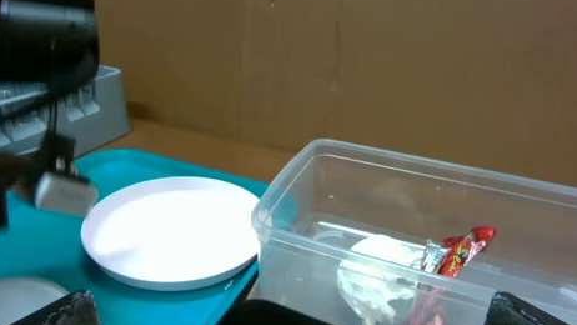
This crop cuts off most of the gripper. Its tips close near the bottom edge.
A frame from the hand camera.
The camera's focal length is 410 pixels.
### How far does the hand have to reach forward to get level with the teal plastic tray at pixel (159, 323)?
Around 16.8 cm

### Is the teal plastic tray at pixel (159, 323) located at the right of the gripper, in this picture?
No

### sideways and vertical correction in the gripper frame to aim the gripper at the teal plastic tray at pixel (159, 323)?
Left 10.5 cm, then down 17.8 cm

